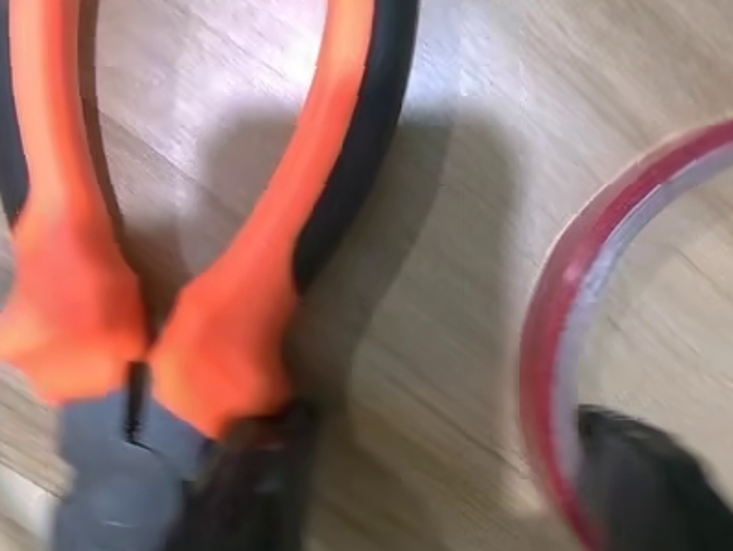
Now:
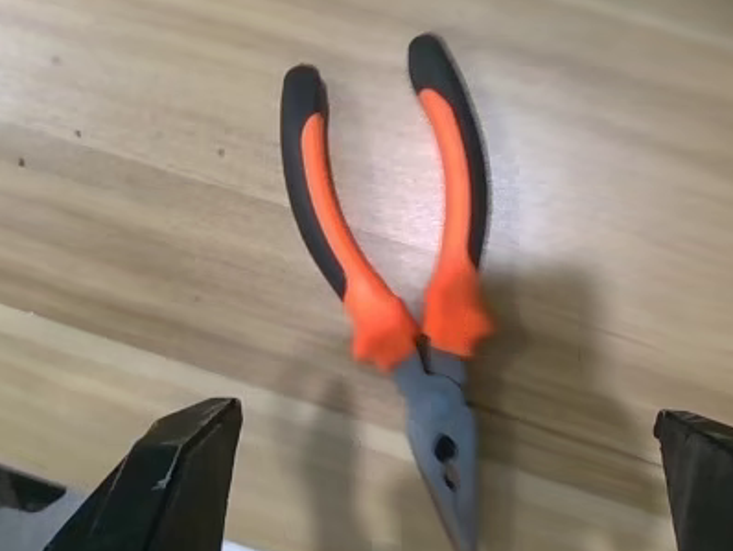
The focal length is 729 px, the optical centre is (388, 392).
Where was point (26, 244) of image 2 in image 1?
out of view
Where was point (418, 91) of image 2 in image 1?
out of view
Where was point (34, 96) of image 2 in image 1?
out of view
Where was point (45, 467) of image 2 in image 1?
out of view
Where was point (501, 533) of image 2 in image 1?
out of view
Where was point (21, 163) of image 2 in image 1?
out of view
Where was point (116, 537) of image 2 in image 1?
on the gripper
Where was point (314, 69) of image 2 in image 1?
out of view
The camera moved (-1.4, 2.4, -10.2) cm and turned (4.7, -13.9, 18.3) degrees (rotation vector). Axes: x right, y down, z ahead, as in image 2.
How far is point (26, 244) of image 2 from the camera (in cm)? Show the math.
In image 1: out of view, so can't triangulate
Depth by eye ≈ 24.3 cm
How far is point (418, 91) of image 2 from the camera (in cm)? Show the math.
In image 1: out of view, so can't triangulate
Depth by eye ≈ 21.7 cm
